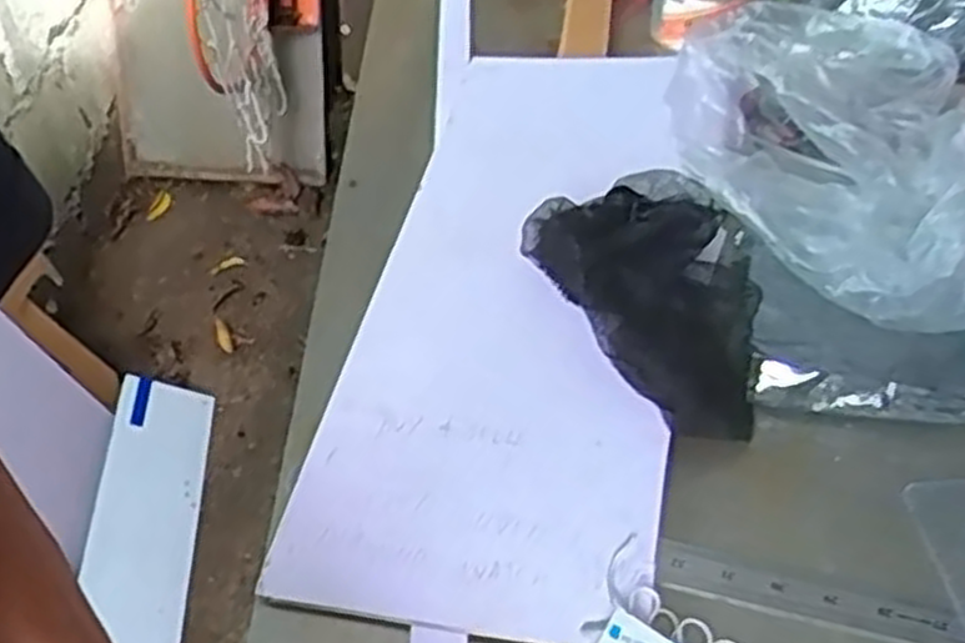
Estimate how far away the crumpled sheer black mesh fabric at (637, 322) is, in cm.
59.6
